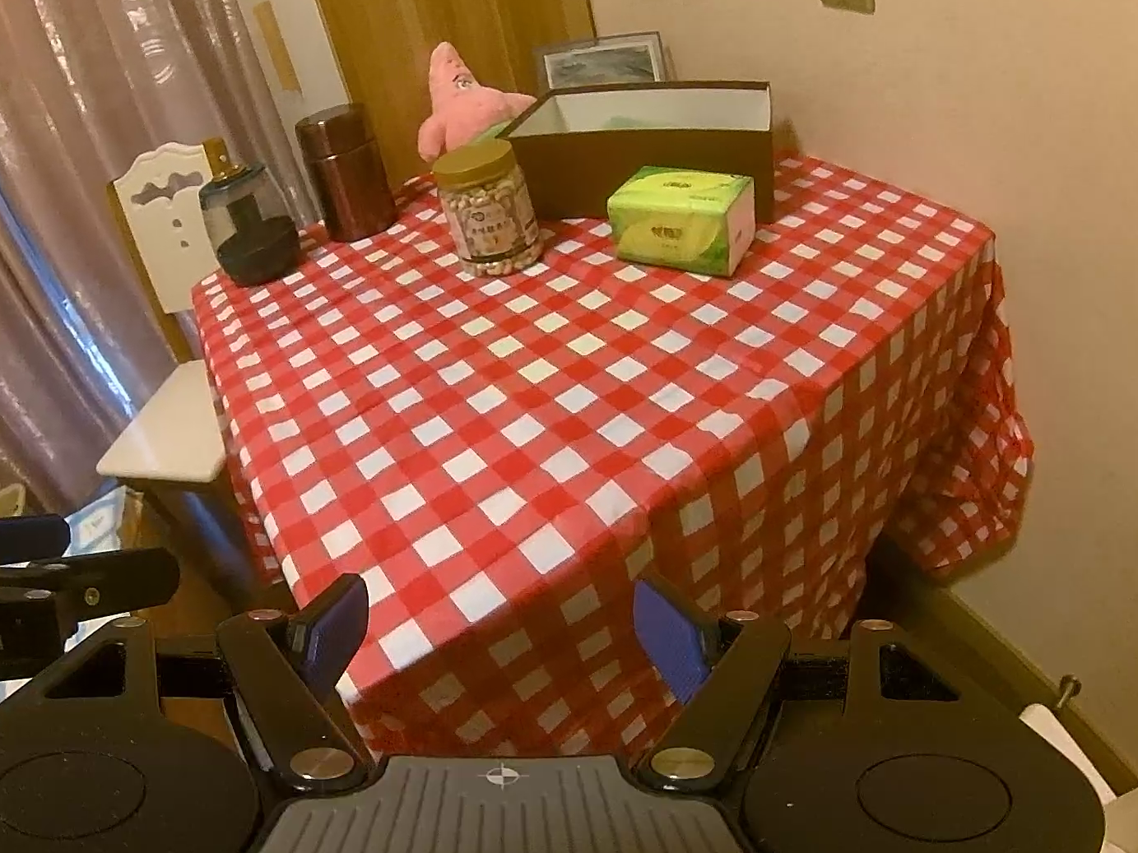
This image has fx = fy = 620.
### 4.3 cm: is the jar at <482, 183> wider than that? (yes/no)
yes

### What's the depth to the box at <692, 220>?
about 55.6 cm

